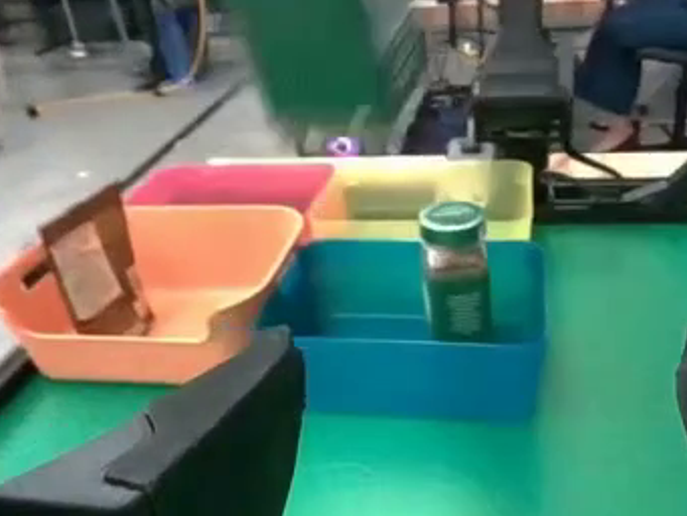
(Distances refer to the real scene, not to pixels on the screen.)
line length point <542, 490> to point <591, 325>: 0.173 meters
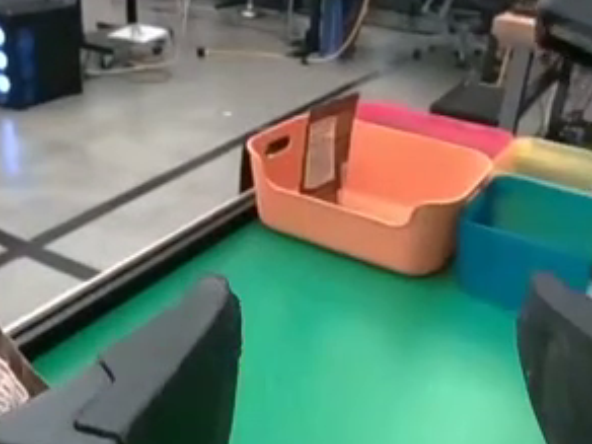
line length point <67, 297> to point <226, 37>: 5.190 meters
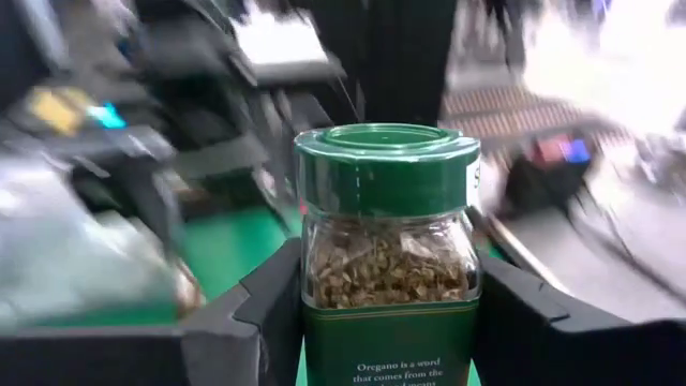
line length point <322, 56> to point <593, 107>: 3.792 meters
